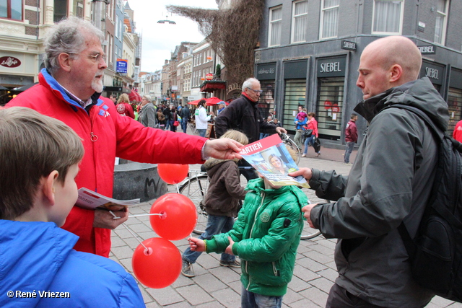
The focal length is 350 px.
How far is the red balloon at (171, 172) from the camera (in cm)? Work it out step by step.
Endpoints: (157, 171), (188, 172)
Real size ≈ 33.5 cm
Size in the image = √((188 − 157)² + (172 − 171)²) = 31 px
Depth = focal length × real size ÷ size in the image = 350 × 33.5 ÷ 31 = 378.2 cm
